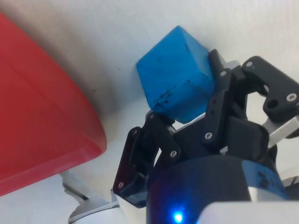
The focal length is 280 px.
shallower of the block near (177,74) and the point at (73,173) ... block near (177,74)
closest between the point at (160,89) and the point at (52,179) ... point at (160,89)
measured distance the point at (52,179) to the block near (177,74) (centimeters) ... 24.0
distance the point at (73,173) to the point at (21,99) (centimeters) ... 12.7
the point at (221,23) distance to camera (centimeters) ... 23.2
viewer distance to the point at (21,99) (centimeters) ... 23.9
